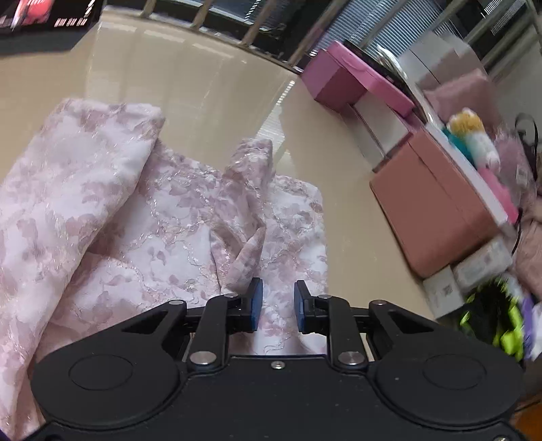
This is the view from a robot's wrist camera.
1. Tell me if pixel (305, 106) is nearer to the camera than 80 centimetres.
yes
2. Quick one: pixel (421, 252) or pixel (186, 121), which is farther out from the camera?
pixel (421, 252)
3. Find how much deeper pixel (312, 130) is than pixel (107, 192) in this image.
approximately 27.9 centimetres
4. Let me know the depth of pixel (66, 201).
approximately 9.6 centimetres
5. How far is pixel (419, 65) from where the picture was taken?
approximately 45.6 centimetres
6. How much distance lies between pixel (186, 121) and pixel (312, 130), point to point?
approximately 22.2 centimetres
